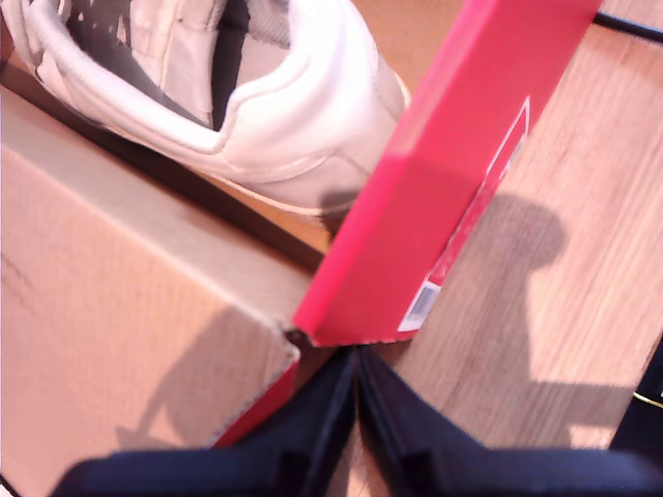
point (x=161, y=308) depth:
10.7 centimetres.
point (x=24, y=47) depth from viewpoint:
17.2 centimetres.
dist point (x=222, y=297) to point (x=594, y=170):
15.9 centimetres.
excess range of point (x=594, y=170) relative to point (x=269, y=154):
4.7 centimetres.
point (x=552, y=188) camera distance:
19.0 centimetres.
